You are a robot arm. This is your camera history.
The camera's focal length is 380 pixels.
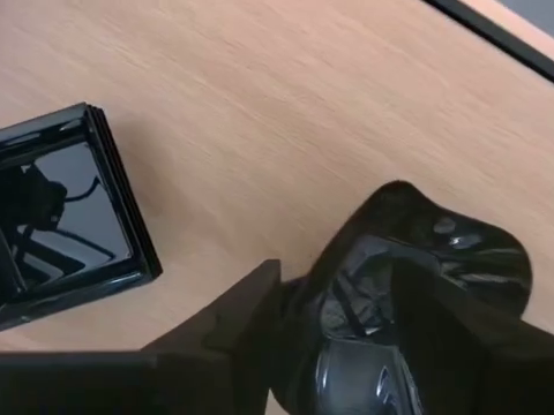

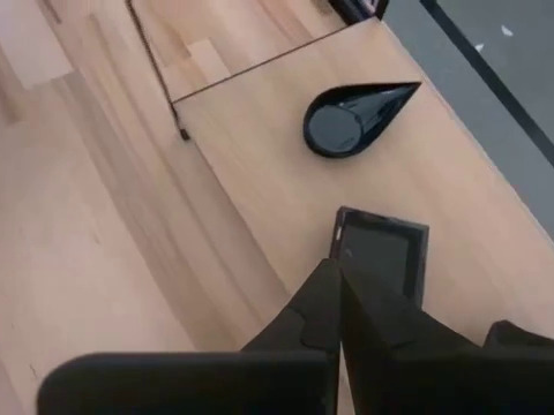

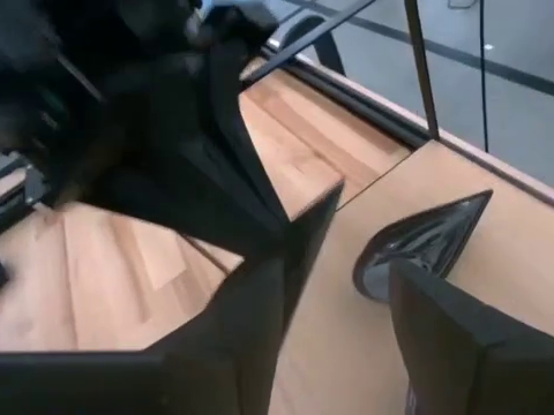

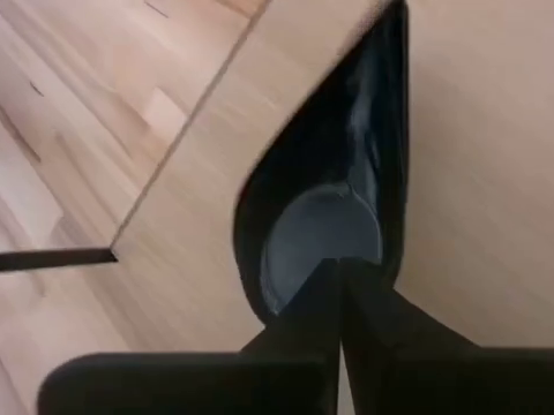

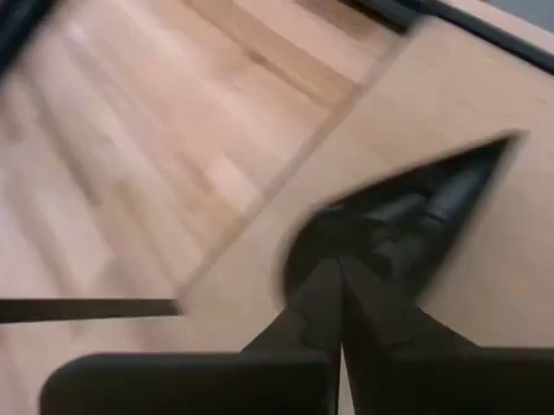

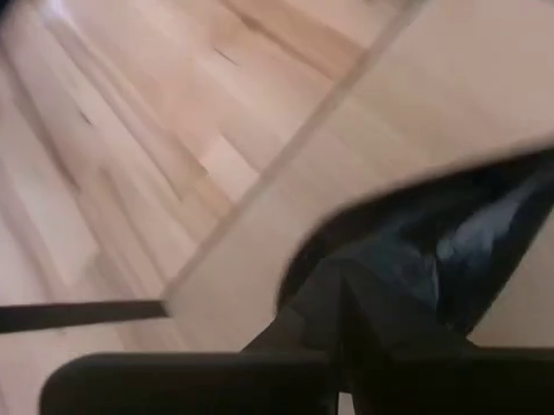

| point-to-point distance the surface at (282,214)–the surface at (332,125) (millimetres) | 43 |
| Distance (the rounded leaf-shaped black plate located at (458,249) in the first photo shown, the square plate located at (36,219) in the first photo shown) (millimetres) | 146 |
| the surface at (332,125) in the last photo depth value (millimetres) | 156 |
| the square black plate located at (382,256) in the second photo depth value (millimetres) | 248 |
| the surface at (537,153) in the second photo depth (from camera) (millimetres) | 1334 |
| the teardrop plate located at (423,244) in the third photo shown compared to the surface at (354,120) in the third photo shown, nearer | teardrop plate located at (423,244) in the third photo shown |
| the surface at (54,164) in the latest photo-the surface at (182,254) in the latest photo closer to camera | surface at (182,254) in the latest photo |
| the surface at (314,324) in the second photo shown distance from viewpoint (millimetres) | 66 |
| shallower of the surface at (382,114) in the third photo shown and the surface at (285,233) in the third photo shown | surface at (285,233) in the third photo shown |
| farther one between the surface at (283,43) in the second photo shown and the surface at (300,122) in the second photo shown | surface at (283,43) in the second photo shown |
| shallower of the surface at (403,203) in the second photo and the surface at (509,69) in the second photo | surface at (403,203) in the second photo |
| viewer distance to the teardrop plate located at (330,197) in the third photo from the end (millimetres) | 121 |
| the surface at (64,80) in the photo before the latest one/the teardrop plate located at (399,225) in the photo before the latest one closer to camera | teardrop plate located at (399,225) in the photo before the latest one |
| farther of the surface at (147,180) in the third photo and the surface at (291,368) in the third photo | surface at (291,368) in the third photo |
